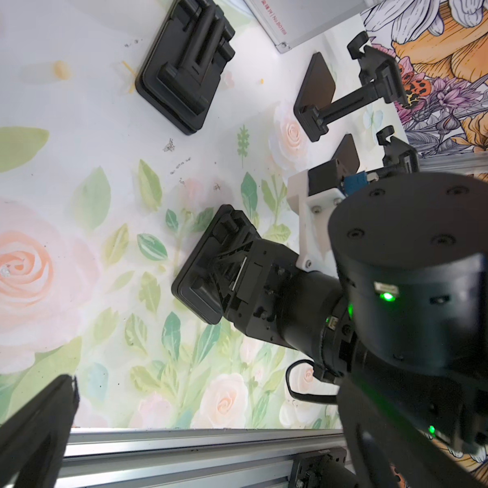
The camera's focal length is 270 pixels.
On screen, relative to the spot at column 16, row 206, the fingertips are lower.
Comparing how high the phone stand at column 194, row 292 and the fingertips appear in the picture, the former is higher.
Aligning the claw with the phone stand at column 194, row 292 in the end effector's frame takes 15 mm to the left and 85 mm down.
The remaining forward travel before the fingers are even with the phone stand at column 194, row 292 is 161 mm.
